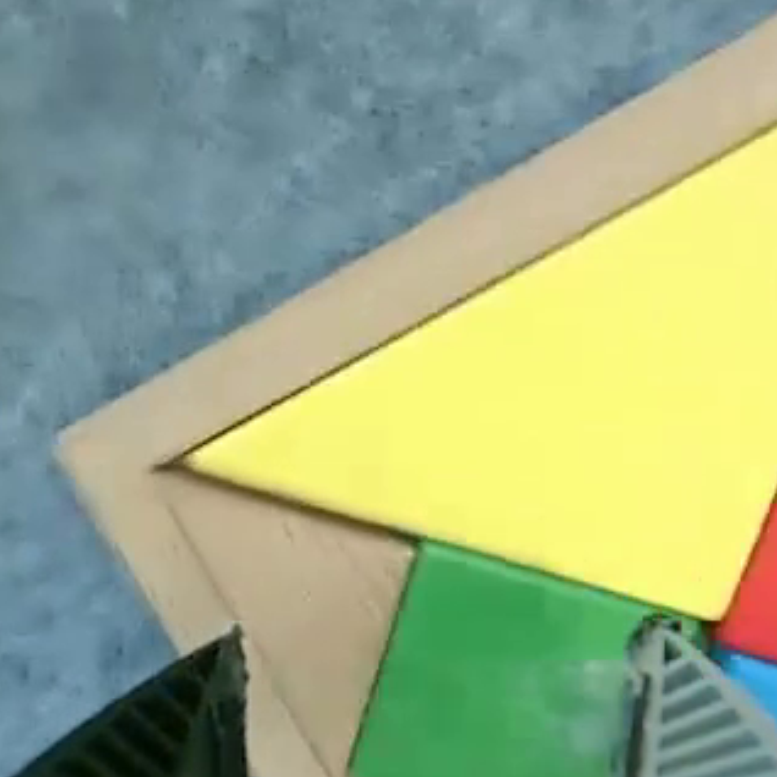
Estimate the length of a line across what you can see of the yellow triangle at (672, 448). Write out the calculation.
True span ~ 4.4 cm
Edge pixels: (561, 248), (742, 573)
Span in pixels = sqrt((742 - 561)**2 + (573 - 248)**2) = 372 px
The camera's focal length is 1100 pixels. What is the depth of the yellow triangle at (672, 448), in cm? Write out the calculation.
Depth = focal length * true span / span in pixels = 1100 * 4.4 / 372 = 13.0 cm
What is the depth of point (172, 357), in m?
0.142
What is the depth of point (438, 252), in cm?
12.6
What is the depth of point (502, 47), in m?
0.127
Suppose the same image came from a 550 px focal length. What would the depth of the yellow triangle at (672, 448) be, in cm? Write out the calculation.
Depth = focal length * true span / span in pixels = 550 * 4.4 / 372 = 6.5 cm
